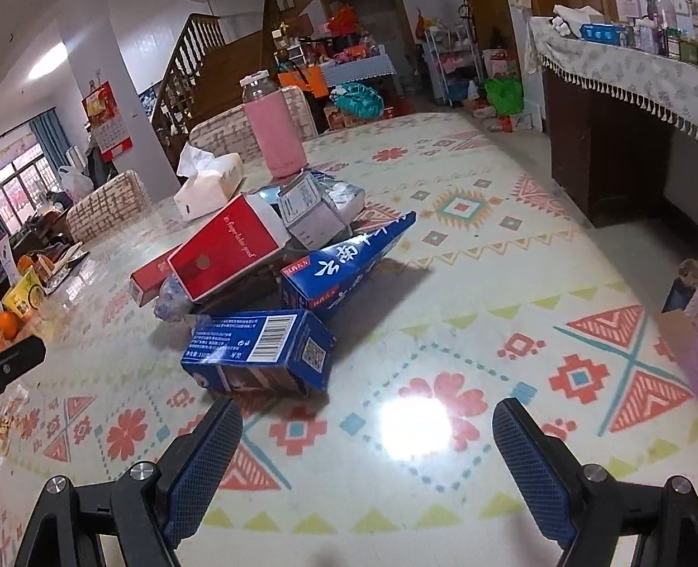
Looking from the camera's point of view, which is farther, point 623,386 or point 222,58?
point 222,58

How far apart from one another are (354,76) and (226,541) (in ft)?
10.061

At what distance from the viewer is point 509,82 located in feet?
7.877

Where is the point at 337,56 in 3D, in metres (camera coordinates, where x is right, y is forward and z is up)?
(-0.132, 2.590, 2.044)

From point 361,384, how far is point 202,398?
126 mm

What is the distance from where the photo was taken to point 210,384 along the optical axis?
0.733 feet

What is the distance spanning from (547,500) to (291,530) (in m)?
0.137

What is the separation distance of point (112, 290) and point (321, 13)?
4.547m

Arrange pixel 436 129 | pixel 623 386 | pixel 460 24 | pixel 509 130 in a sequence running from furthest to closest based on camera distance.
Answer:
pixel 460 24
pixel 509 130
pixel 436 129
pixel 623 386

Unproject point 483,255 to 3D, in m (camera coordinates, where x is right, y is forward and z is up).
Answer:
(0.108, 0.261, 0.024)

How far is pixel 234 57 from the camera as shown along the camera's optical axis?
11.528ft

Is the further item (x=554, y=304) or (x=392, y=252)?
(x=392, y=252)

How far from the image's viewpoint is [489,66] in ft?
9.359

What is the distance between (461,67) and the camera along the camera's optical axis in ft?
10.497

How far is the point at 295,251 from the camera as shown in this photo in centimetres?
24.3

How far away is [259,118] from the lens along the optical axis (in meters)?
0.493

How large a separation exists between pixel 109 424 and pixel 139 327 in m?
0.132

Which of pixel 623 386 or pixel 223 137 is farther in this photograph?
pixel 223 137

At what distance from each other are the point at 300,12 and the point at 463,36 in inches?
85.18

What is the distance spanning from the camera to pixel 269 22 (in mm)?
2784

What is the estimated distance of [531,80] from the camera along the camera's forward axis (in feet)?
7.275

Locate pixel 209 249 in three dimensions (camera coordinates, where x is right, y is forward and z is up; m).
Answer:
(-0.100, 0.232, 0.025)

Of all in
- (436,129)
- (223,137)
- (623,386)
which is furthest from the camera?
(223,137)
